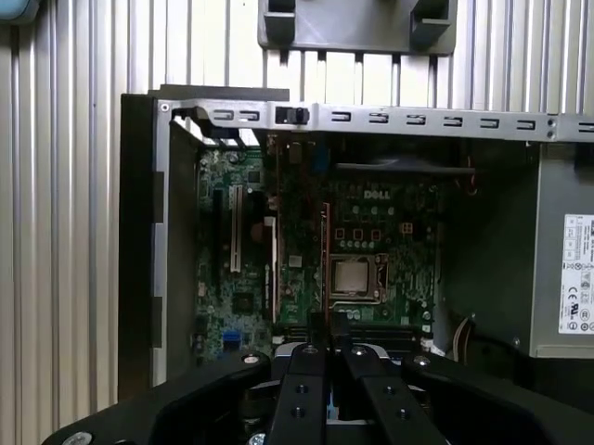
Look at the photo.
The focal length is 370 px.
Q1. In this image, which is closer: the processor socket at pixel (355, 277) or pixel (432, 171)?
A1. pixel (432, 171)

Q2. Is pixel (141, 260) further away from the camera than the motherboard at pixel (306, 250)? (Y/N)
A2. N

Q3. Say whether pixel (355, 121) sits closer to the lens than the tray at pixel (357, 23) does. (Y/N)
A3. Y

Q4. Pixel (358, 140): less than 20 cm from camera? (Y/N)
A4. N

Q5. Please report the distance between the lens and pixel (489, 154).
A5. 0.291 m

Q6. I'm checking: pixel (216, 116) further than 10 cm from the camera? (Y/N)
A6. Y

